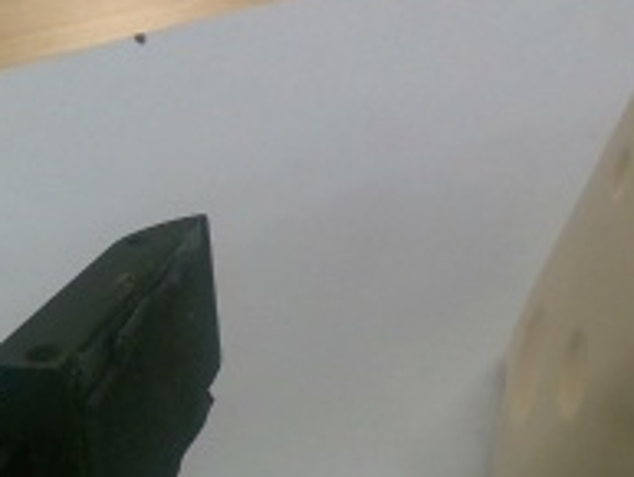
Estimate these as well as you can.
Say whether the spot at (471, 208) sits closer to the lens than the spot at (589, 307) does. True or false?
false
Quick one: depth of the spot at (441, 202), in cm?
24.7 cm
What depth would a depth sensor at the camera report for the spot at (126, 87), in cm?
27.4 cm
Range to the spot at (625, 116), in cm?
12.8 cm
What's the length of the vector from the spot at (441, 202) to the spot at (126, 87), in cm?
12.4 cm
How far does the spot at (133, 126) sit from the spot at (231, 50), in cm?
5.4 cm
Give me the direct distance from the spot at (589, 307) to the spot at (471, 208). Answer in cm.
12.5 cm
